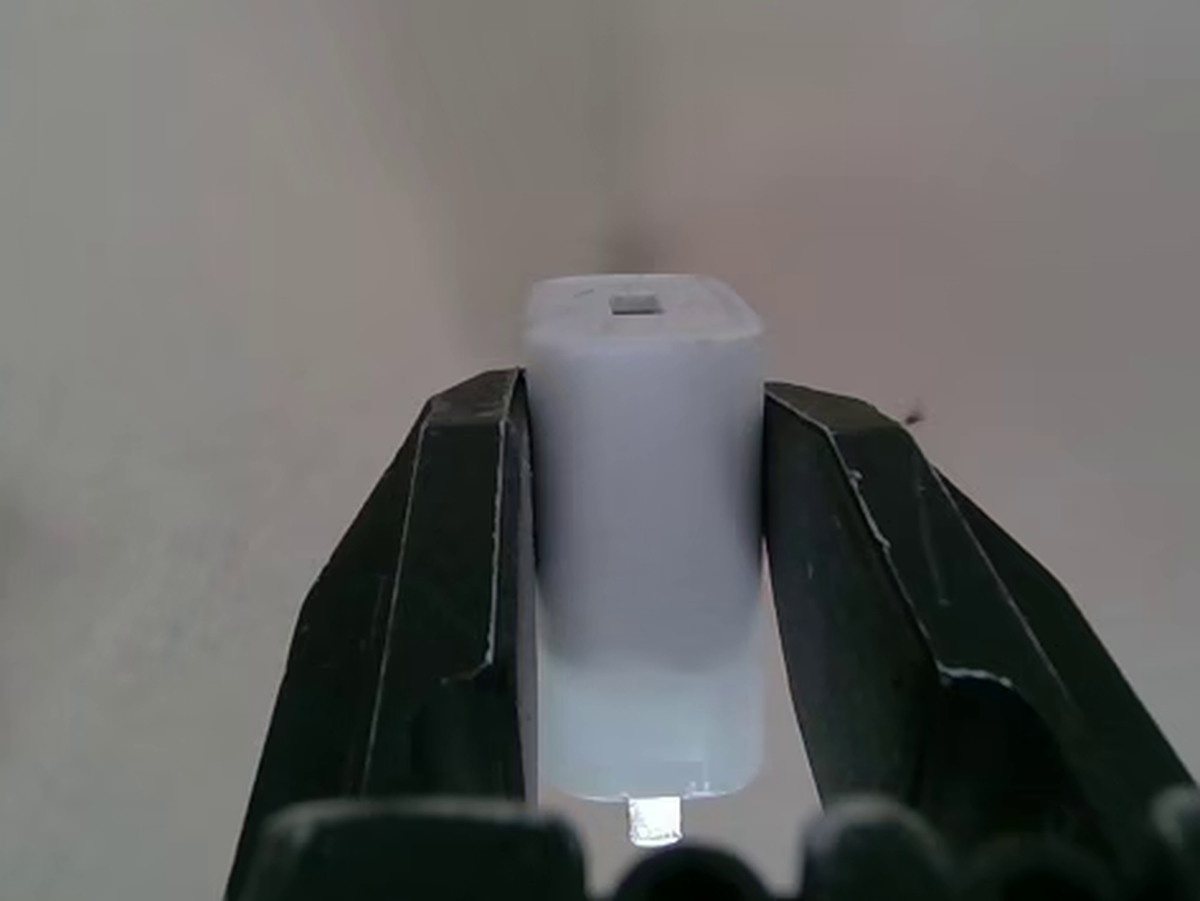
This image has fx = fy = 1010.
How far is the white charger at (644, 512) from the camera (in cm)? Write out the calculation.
True size ~ 5.1 cm
Opposite edges: (644, 275), (644, 798)
Size in the image = 798 - 275 = 523 px
Distance = focal length * true size / size in the image = 1010 * 5.1 / 523 = 9.8 cm
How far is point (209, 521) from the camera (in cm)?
16.2
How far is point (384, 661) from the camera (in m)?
0.061
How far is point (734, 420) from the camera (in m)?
0.090
